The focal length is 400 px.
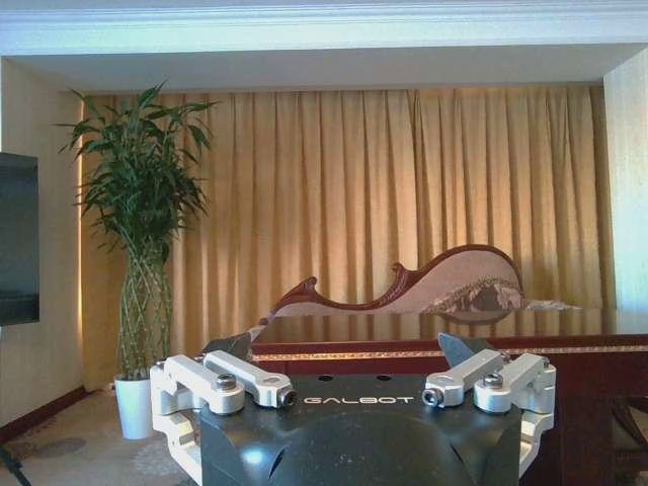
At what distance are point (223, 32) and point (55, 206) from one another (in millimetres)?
1695

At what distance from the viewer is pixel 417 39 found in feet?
7.83

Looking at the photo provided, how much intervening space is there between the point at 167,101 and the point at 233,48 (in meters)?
1.04

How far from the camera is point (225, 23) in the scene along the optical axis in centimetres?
236.9

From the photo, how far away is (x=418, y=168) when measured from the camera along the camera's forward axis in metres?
3.20

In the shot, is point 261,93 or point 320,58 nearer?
point 320,58

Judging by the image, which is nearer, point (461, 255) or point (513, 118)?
point (461, 255)

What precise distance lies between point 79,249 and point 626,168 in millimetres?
3962

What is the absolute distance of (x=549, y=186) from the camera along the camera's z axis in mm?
3197

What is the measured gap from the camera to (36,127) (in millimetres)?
2650

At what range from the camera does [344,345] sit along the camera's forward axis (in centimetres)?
98.9

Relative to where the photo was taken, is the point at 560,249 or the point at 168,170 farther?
the point at 560,249

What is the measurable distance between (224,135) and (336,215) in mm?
1095

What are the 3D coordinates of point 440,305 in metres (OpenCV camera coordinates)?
(0.682, 0.340, 2.351)

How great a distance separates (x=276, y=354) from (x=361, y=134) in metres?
2.52

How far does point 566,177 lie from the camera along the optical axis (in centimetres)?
320.7

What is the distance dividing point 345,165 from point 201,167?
1.14 metres

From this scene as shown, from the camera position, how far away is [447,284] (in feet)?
8.30

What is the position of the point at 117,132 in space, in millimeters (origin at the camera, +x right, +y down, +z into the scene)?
(-1279, -713, 2447)

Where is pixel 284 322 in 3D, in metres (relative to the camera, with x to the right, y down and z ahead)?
(-0.135, 0.245, 1.304)

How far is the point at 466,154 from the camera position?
10.537 ft
